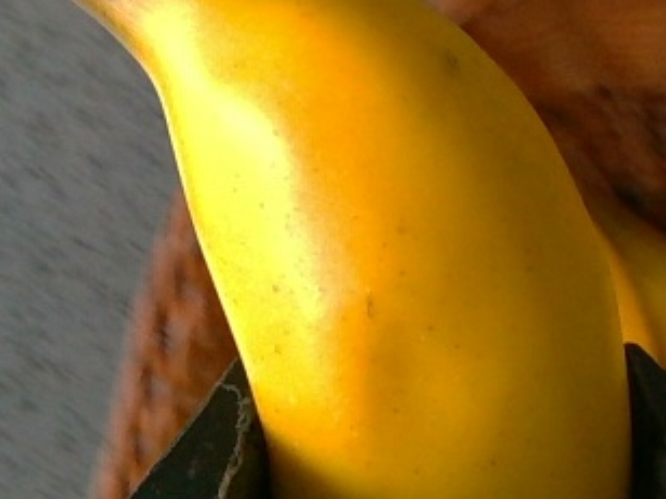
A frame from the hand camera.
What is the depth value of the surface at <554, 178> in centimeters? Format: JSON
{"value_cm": 8.6}

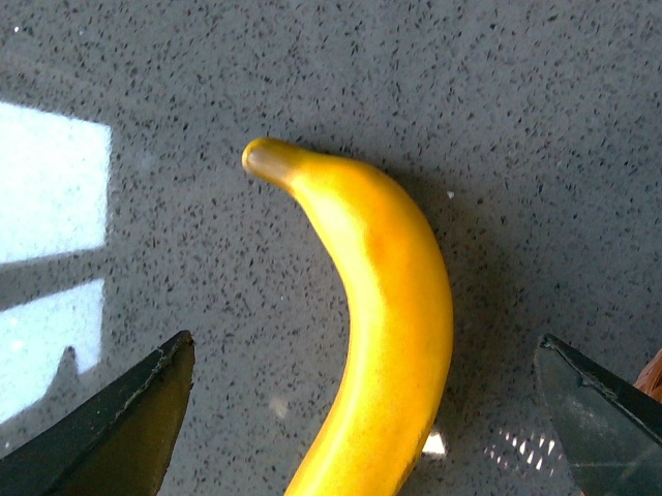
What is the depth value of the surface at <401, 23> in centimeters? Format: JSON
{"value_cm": 16.7}

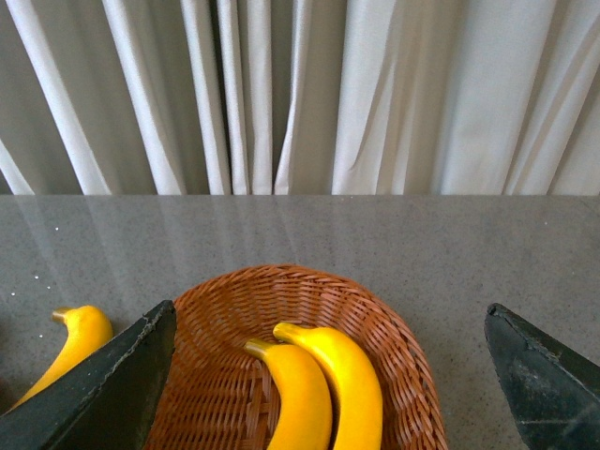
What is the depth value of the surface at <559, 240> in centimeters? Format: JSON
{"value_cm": 52.9}

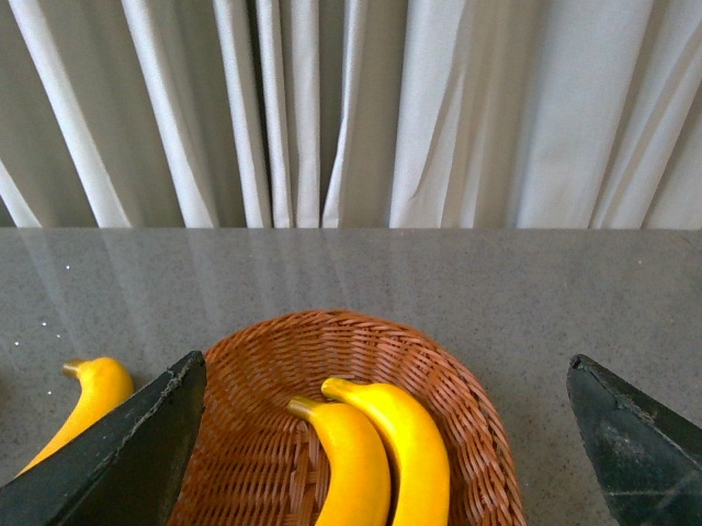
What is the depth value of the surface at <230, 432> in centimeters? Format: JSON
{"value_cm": 34.4}

